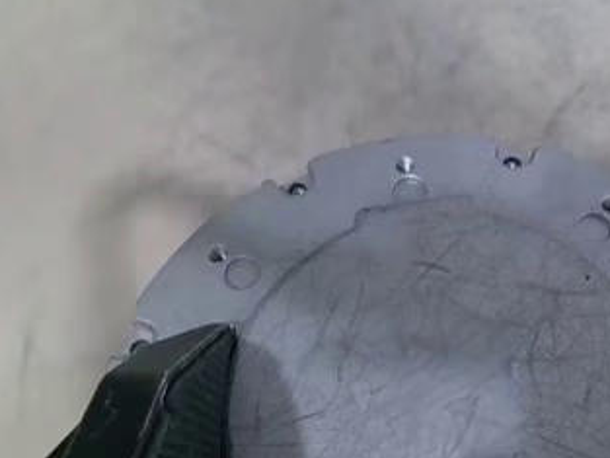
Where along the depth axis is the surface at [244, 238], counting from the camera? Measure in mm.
about 116 mm
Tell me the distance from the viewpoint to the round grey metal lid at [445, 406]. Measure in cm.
about 9.4 cm
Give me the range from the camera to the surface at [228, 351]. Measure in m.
about 0.102 m
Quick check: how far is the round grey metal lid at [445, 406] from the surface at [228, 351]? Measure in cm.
about 2.9 cm
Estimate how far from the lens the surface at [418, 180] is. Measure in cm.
about 11.9 cm
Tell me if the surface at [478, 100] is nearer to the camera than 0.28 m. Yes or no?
yes
